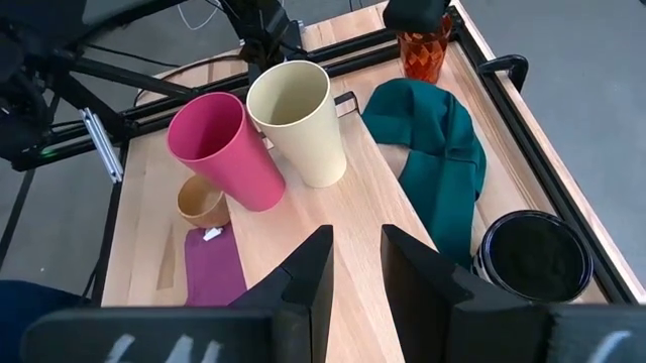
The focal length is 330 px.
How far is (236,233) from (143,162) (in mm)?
422

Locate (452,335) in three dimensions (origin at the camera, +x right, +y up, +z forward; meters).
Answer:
(0.022, -0.027, 0.058)

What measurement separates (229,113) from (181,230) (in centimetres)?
34.1

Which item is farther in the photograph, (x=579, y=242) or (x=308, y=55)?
(x=308, y=55)

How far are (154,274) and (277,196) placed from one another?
0.322m

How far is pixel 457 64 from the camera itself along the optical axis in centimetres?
61.2

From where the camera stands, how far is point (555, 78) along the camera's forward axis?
153.8 centimetres

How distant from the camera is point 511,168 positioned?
0.495m

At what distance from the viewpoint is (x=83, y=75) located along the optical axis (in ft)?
2.068

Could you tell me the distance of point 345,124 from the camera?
0.420 meters

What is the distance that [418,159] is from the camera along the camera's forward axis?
1.636 feet

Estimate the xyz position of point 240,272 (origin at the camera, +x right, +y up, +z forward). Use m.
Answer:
(-0.137, -0.141, 0.504)

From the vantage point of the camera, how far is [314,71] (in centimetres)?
29.9

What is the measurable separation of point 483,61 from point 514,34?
144.5 centimetres

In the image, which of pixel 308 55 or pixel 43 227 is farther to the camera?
pixel 43 227

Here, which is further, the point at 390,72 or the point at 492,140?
the point at 390,72

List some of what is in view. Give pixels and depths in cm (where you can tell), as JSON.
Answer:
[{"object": "cream cup", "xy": [298, 120]}, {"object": "magenta cup", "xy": [223, 151], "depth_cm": 27.5}]

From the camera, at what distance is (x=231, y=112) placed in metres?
0.319
